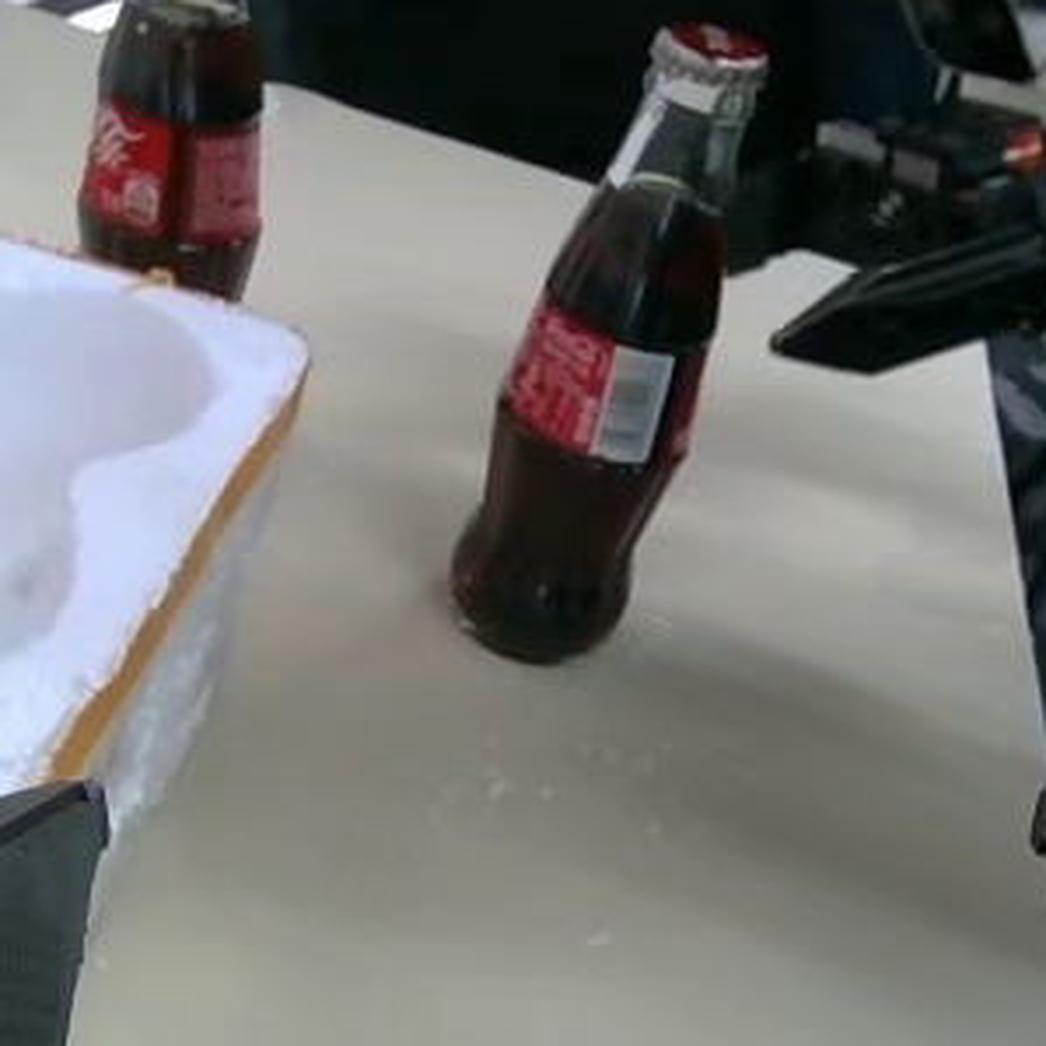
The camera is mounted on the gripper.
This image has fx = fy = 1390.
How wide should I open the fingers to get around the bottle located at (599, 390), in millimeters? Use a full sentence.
For the bottle located at (599, 390), the width is 46 millimeters.
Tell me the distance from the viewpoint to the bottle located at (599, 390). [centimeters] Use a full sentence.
The bottle located at (599, 390) sits 36.2 centimeters from the camera.
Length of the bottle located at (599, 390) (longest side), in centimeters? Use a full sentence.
The object referred to as the bottle located at (599, 390) is roughly 17.3 centimeters long.
